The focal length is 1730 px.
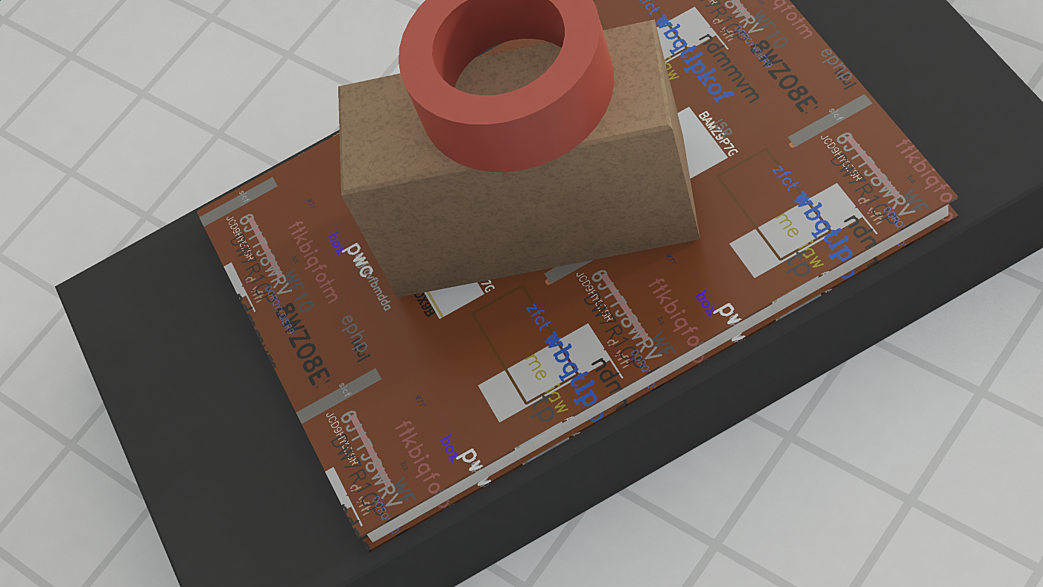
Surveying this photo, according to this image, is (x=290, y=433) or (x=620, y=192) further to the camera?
(x=290, y=433)

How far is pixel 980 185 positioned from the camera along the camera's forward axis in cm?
44.8

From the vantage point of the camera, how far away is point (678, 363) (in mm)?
437

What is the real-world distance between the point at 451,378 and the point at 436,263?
0.030 m

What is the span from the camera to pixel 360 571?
0.430 m

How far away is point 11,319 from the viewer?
1.765 ft

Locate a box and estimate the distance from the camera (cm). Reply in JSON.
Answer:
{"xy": [526, 211], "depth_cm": 42.9}

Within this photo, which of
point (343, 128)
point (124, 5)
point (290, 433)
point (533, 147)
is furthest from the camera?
point (124, 5)

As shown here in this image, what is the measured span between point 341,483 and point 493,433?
0.132 feet

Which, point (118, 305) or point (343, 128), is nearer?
point (343, 128)

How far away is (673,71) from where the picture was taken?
477 mm

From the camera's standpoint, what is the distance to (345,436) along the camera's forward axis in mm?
440

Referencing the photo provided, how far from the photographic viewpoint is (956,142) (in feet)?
1.497

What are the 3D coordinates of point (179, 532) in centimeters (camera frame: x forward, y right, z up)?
(44.8, -8.8, -6.2)

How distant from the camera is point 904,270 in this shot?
443 millimetres

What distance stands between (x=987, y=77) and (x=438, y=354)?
165mm

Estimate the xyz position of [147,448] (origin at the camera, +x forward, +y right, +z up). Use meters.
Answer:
(0.463, -0.100, -0.041)

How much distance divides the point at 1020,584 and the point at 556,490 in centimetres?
11.7
